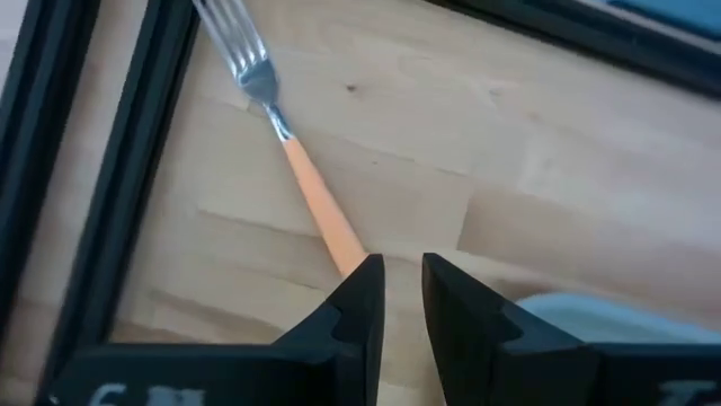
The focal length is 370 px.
The gap between the jaw tips and the fork is about 0.190 metres.
The gap between the jaw tips and the black frame rail near (x=59, y=21) is about 0.219 metres.
